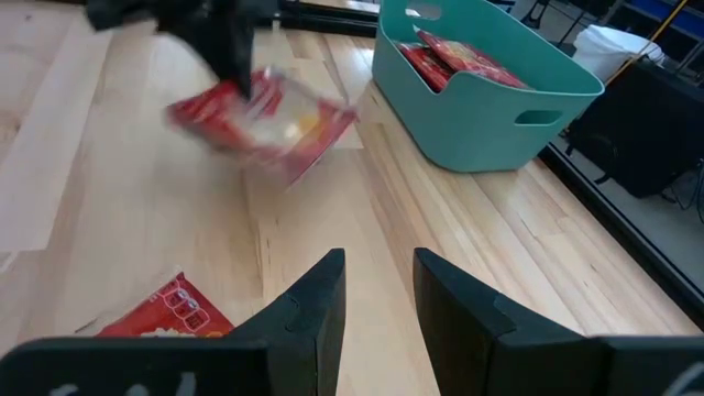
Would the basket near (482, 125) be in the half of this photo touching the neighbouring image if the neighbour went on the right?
yes
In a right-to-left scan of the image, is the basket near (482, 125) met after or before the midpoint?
before
